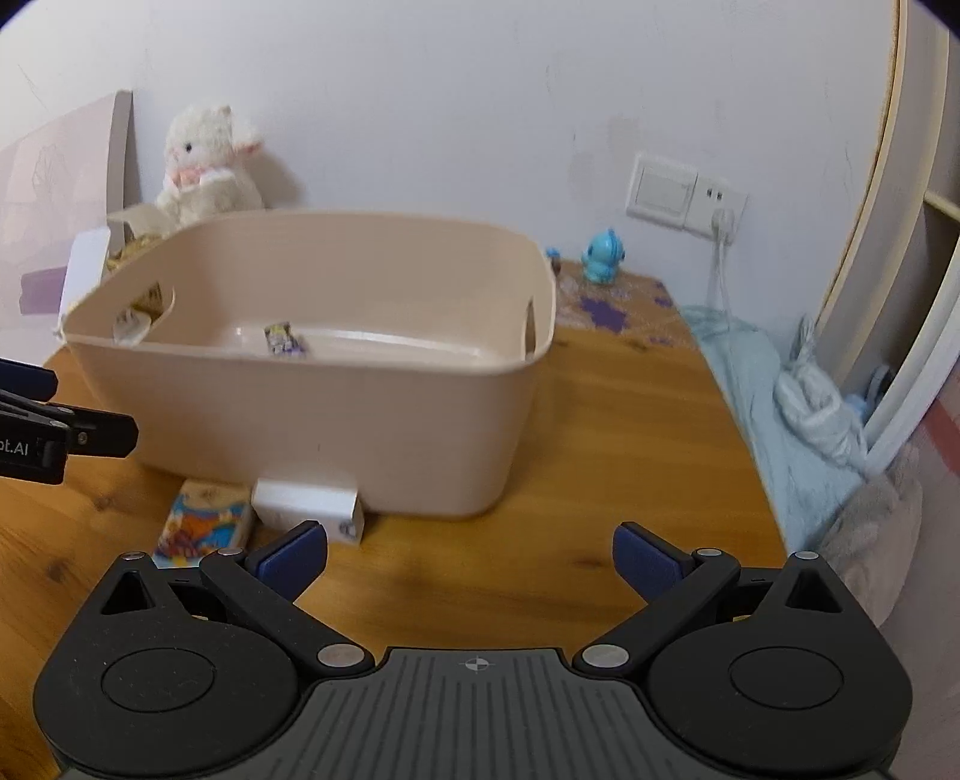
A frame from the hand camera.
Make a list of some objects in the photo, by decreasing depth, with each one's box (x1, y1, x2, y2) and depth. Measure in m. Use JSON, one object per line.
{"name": "blue toy figurine", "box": [581, 228, 625, 285], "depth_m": 0.530}
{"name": "white power plug", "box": [710, 208, 736, 244], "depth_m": 0.510}
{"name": "white wall socket", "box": [683, 175, 747, 244], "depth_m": 0.503}
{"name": "light blue cloth", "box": [680, 307, 862, 553], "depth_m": 0.419}
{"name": "white plush toy", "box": [155, 105, 263, 229], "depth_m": 0.409}
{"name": "beige plastic bin", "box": [64, 211, 556, 515], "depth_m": 0.362}
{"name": "white box", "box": [251, 479, 364, 545], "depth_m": 0.219}
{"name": "colorful snack box", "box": [152, 480, 253, 568], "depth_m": 0.211}

